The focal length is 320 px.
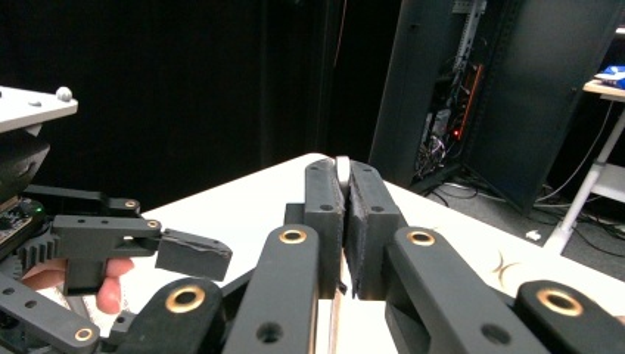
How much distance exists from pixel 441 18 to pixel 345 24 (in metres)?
0.39

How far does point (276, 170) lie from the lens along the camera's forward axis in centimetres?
61.8

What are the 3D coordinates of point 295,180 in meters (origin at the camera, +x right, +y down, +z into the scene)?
(-0.029, 0.007, 0.585)

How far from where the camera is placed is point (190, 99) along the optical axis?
1.20 meters

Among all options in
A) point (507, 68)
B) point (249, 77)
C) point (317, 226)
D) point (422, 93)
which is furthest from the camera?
point (507, 68)

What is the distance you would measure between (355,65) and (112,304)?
4.570ft

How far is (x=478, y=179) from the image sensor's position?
78.78 inches

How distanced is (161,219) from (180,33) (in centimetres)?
87.0

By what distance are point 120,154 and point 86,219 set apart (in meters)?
1.09

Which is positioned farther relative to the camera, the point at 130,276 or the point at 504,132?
the point at 504,132

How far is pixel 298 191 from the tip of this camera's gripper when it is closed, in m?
0.44

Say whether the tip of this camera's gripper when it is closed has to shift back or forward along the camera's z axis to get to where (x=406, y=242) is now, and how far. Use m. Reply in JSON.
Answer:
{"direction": "back", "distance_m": 0.042}

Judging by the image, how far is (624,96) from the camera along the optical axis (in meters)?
0.99

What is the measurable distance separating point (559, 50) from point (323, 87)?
98.7 centimetres

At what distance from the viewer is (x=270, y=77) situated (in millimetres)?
1381

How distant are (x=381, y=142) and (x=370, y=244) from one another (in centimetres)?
152.7

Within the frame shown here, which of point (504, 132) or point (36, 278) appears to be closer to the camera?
point (36, 278)

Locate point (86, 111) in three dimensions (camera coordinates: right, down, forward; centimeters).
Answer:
(-70.4, -20.5, 99.3)

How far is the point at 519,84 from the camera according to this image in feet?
5.00

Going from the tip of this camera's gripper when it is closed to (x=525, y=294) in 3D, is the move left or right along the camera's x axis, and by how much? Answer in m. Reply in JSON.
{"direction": "right", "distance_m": 0.029}

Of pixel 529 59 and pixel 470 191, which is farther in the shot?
pixel 470 191

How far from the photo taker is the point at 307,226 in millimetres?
77

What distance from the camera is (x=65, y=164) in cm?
100.4

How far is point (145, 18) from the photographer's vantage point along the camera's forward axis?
1.01 meters

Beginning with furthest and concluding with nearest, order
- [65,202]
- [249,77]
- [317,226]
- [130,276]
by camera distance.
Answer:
1. [249,77]
2. [130,276]
3. [65,202]
4. [317,226]

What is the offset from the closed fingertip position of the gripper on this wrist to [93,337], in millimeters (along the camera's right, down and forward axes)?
(-86, 50, 0)

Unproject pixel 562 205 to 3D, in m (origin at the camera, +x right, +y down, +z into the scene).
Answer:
(1.315, 0.151, 1.667)
